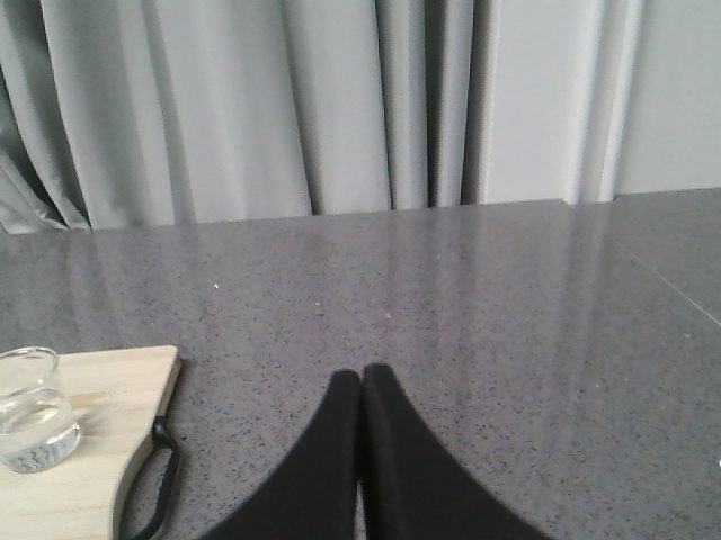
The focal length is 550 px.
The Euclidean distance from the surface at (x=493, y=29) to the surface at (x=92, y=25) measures 0.472 m.
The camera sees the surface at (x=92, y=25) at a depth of 0.645 m.
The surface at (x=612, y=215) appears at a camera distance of 0.714 m.
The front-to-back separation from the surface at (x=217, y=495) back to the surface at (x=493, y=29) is 0.335 m.
